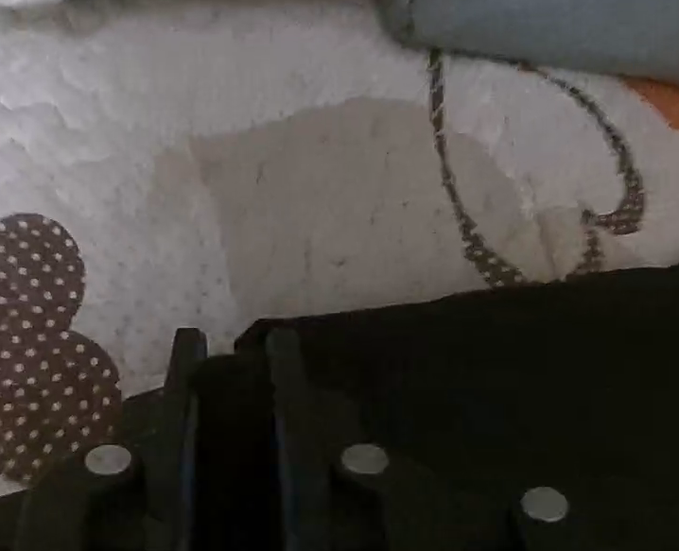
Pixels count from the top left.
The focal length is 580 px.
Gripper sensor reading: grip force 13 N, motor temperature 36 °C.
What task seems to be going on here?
Possibly handling dark fabric

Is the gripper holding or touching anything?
Possibly the black item beneath it

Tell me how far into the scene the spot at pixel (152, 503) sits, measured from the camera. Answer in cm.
about 7.2 cm

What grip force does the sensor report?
The sensor reports a grip force of 13 N.

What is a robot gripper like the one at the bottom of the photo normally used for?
It is used for grasping and moving objects.

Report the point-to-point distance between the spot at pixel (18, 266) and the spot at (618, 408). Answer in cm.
about 17.8 cm

